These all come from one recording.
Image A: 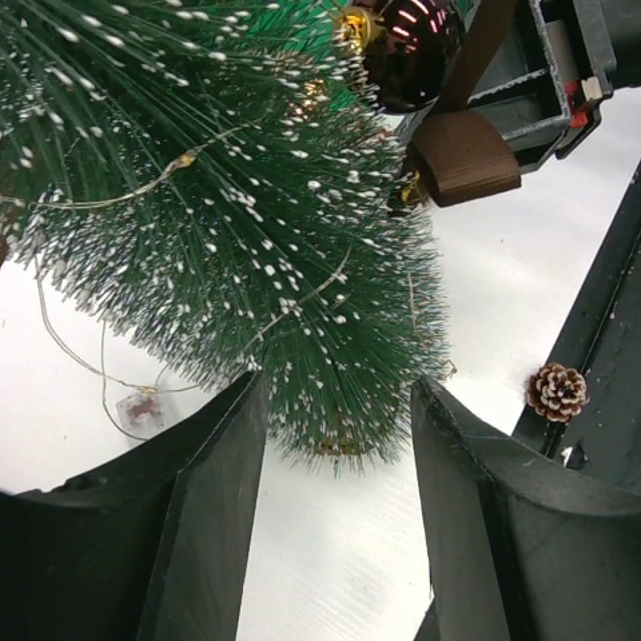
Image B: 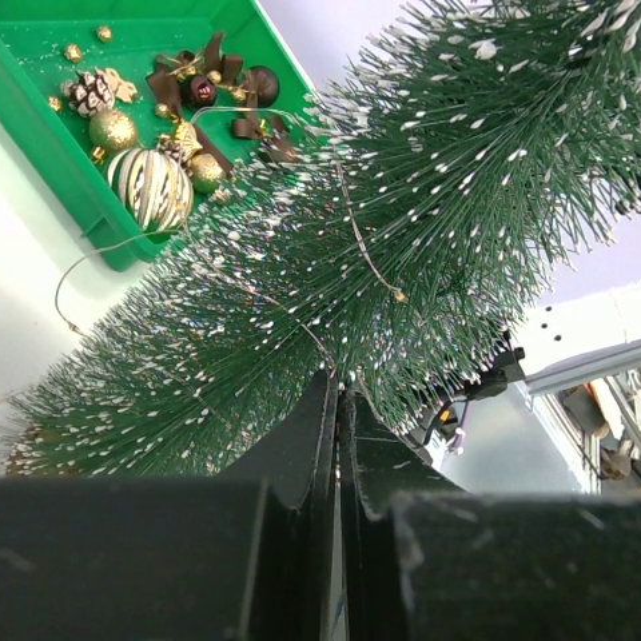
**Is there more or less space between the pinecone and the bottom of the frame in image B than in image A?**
more

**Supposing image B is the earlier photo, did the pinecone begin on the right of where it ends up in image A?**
no

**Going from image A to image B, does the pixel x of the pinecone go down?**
yes

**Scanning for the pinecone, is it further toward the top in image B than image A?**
yes

